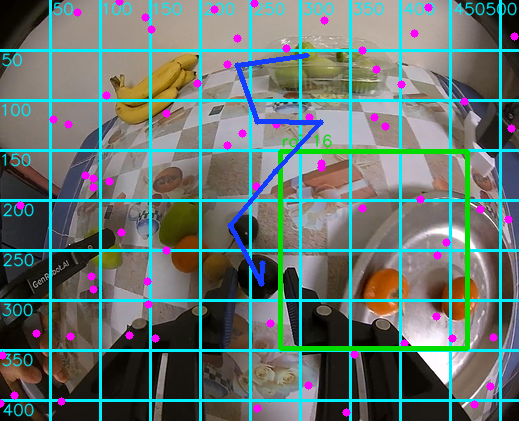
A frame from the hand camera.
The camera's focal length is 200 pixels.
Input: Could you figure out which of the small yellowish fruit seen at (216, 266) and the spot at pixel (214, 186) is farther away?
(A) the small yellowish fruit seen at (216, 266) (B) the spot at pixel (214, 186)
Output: B
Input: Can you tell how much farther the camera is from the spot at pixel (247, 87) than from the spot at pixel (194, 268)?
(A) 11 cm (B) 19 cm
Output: A
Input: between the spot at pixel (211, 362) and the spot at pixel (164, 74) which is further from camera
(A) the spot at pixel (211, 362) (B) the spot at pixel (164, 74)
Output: B
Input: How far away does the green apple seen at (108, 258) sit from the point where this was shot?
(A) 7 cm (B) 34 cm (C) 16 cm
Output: C
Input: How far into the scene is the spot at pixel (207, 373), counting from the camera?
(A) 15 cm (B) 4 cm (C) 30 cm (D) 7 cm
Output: A
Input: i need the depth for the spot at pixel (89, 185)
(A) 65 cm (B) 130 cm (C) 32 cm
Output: C
